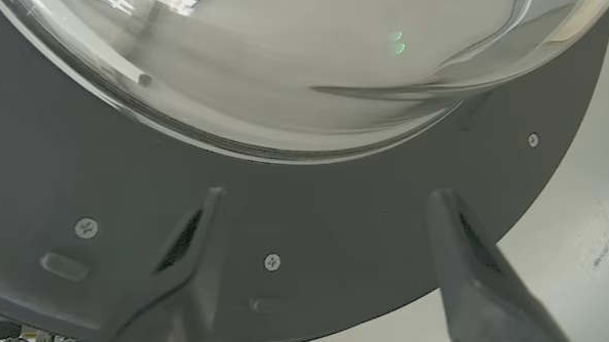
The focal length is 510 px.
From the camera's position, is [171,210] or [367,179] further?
[367,179]

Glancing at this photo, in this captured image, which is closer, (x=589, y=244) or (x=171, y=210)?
(x=171, y=210)

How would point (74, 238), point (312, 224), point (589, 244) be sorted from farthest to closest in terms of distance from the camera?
point (589, 244)
point (312, 224)
point (74, 238)

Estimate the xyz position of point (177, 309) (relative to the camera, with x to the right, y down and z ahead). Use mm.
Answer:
(-19, 21, 79)

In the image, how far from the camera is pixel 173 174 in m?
0.191

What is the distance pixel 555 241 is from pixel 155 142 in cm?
53.7

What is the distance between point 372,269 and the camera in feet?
0.780

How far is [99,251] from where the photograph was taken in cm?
18.0

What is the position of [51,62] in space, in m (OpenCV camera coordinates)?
(-0.086, -0.037, 0.168)

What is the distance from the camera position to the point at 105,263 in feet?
0.593

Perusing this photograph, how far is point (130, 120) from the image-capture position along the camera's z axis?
18.3 cm

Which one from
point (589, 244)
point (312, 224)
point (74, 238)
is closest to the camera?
point (74, 238)

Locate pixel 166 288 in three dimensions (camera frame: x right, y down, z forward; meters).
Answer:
(-0.021, 0.018, 0.080)

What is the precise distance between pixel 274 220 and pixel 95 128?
0.080 meters

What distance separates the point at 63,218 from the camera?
0.571 feet

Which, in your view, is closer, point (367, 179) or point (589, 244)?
point (367, 179)

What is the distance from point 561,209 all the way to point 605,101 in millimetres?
137

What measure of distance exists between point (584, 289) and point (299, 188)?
1.517 ft

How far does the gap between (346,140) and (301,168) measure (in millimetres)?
25

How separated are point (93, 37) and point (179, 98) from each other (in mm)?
37

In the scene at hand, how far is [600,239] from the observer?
1.769 ft

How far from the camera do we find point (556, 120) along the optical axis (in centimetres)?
29.5

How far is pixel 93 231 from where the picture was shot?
0.179 metres
